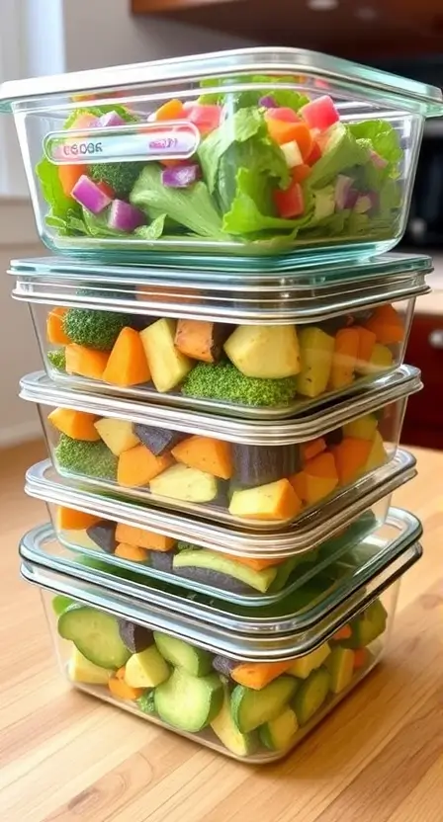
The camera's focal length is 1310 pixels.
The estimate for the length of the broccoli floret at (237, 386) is 4.8 cm.
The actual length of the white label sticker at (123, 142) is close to 6.9 cm.
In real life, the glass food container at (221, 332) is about 16.9 cm long.
